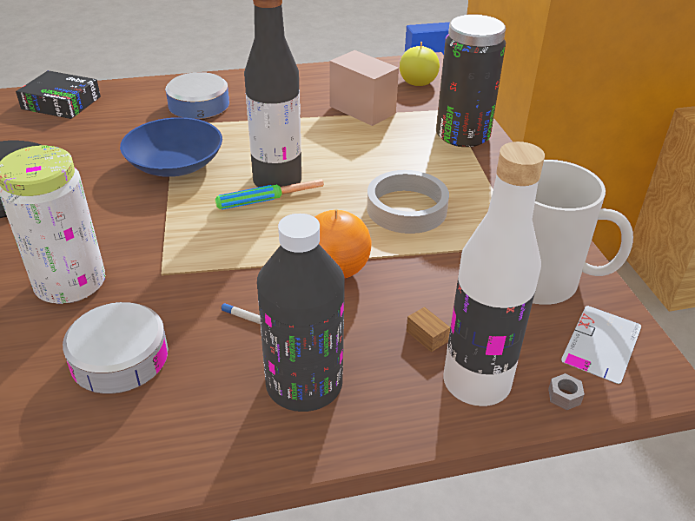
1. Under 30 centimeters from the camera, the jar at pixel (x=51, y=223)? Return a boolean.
false
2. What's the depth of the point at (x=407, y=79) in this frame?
The camera is separated from the point at (x=407, y=79) by 106 centimeters.
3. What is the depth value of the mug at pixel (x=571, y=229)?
The mug at pixel (x=571, y=229) is at a depth of 65 centimeters.
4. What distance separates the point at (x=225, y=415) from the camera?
The camera depth at the point at (x=225, y=415) is 60 centimeters.
